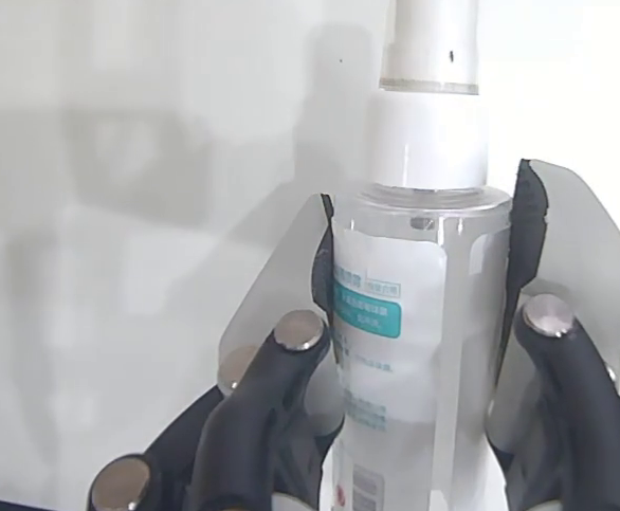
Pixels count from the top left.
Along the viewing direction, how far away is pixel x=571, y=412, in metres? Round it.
0.07 metres
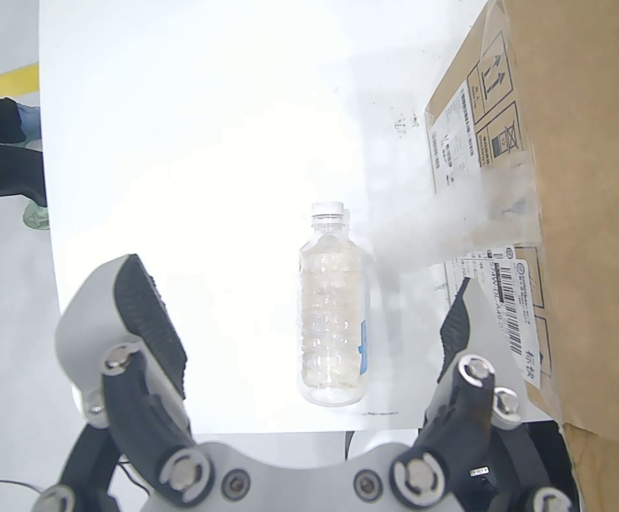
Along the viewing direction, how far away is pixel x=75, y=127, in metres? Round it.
0.34 metres
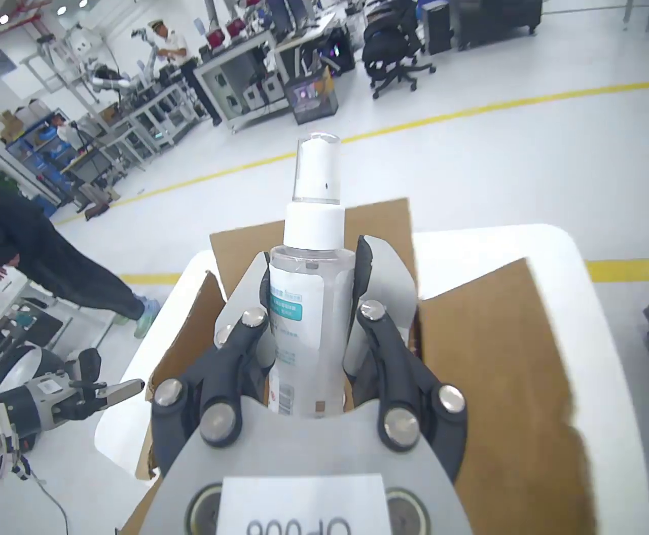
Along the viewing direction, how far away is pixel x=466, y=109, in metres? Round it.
1.79 metres
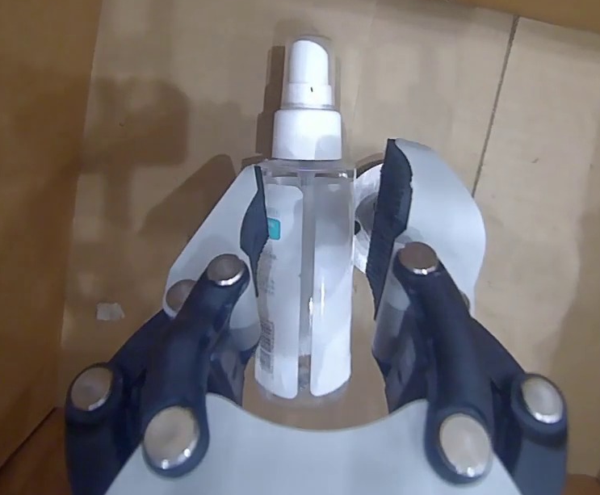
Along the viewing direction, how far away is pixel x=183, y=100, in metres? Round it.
0.16 metres
